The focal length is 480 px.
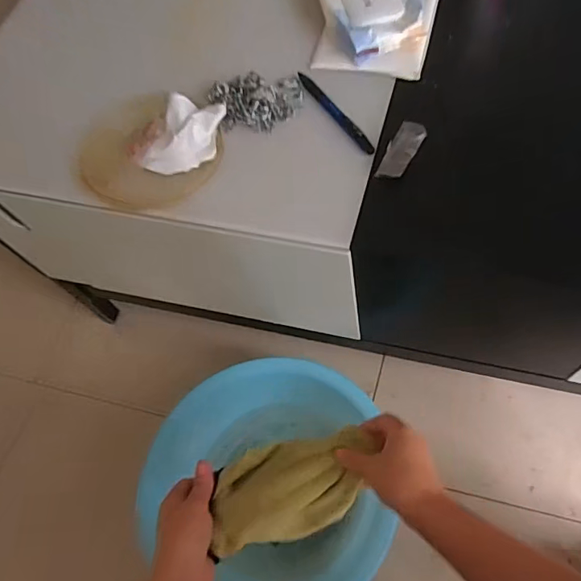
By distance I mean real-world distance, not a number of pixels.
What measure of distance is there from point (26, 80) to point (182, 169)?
0.260 metres

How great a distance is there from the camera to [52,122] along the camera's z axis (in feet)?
2.123

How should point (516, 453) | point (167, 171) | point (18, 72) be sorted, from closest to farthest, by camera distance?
point (167, 171) → point (18, 72) → point (516, 453)

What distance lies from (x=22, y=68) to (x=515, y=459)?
33.62 inches

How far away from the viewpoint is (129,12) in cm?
67.8

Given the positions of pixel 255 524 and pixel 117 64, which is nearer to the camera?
pixel 255 524

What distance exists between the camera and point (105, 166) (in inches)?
19.93

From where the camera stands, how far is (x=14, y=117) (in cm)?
63.4

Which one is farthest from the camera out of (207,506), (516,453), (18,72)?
(516,453)

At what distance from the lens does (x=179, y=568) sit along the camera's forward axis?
0.375m

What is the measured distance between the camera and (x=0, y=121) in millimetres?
630

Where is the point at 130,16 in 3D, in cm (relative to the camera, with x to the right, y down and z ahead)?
(-19.5, -34.3, 67.8)

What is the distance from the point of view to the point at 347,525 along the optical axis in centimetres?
68.1

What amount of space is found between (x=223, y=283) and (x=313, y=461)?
30.0cm

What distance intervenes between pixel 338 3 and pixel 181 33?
22.8cm

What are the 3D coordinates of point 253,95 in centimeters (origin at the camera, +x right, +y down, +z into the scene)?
(-3.4, -20.0, 52.8)

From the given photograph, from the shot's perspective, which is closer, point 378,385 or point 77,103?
point 77,103

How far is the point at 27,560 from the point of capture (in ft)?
3.468

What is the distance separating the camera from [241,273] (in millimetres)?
670

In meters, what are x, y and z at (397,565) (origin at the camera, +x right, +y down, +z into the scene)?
(0.172, 0.442, 0.706)

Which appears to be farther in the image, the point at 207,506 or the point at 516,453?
the point at 516,453

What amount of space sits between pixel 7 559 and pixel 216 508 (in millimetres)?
840

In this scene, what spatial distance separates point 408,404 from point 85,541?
0.856m
